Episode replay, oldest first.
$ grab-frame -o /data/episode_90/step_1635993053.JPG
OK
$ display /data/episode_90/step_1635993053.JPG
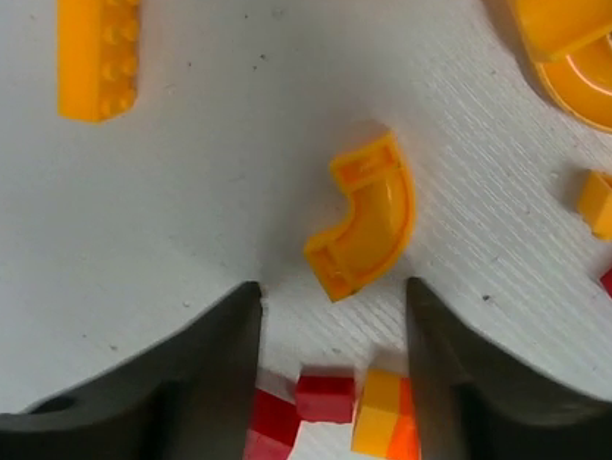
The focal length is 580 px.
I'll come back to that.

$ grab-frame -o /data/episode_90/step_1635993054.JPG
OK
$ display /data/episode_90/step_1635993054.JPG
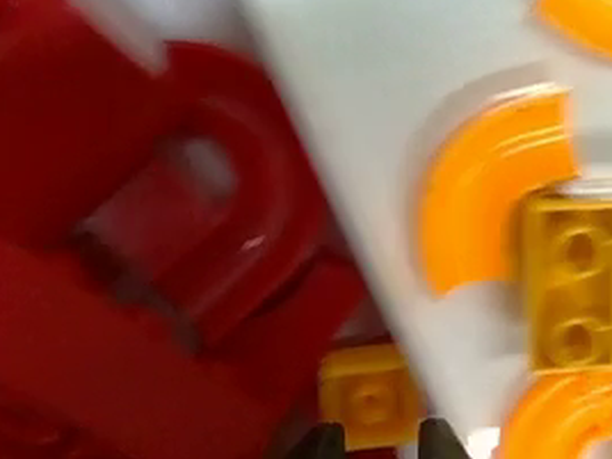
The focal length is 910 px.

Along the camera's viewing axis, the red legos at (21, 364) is 12.5 centimetres out.
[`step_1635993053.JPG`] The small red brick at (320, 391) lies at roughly 15.9 centimetres from the camera.
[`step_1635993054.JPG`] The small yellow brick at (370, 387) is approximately 1.8 centimetres in width.
